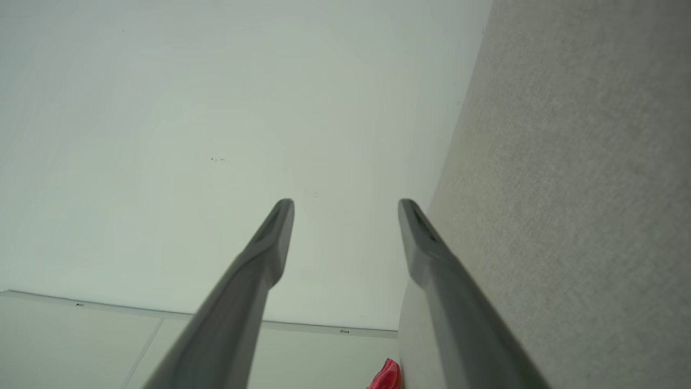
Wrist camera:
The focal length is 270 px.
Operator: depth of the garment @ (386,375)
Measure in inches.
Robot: 22.6 inches
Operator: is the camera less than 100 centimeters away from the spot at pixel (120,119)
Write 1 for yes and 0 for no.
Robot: 1
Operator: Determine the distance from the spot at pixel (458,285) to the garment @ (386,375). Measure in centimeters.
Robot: 63.6 centimeters
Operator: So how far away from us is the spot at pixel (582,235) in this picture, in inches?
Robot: 6.3 inches
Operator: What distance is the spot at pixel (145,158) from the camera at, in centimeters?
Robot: 68.5 centimeters
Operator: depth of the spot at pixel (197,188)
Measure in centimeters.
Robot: 73.5 centimeters
